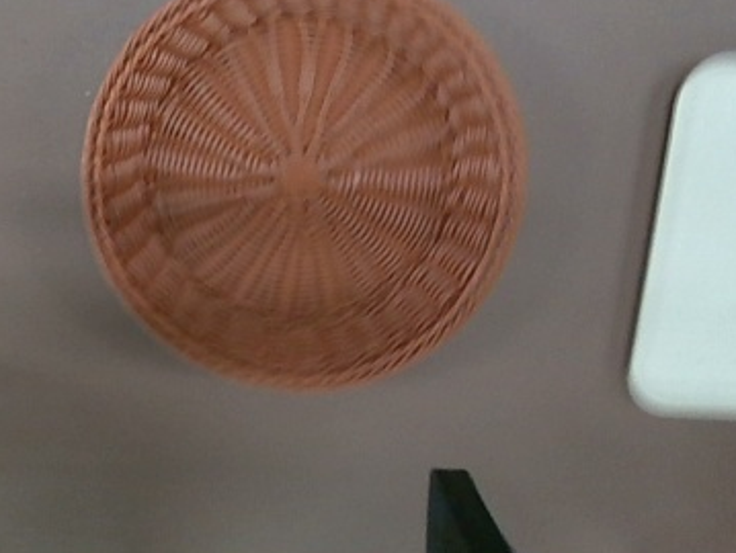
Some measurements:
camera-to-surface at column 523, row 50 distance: 56.9 cm
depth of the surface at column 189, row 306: 56.8 cm
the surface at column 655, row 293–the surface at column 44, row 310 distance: 46.4 cm
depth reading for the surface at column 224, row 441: 63.4 cm
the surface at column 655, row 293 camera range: 63.2 cm
